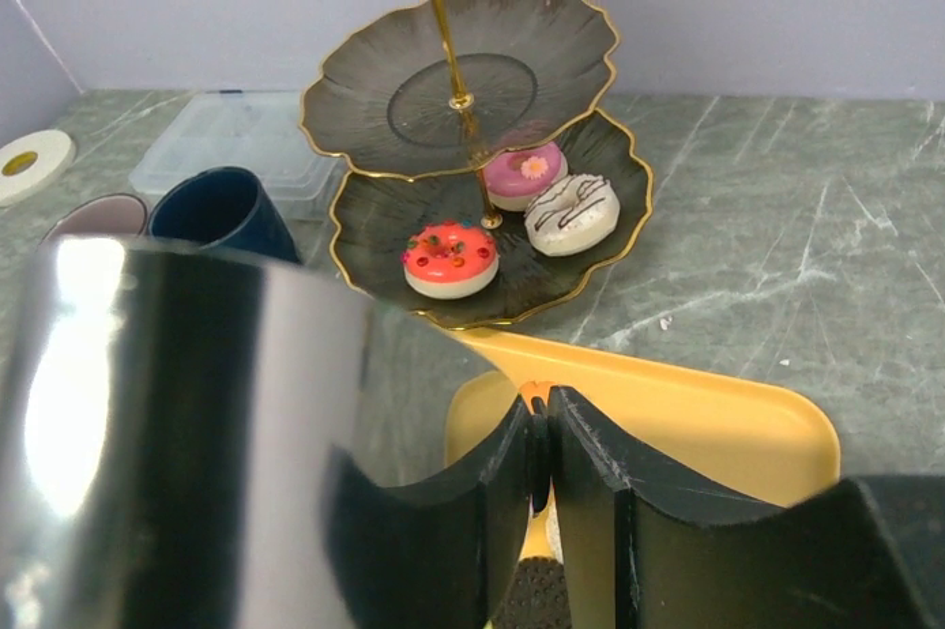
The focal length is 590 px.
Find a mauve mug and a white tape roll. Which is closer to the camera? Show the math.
Mauve mug: at (112, 217), depth ~ 47.2 cm
White tape roll: at (27, 164), depth ~ 68.4 cm
Depths: 47.2 < 68.4
Answer: mauve mug
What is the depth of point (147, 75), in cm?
73.4
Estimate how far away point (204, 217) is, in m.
0.477
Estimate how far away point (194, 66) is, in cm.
70.0
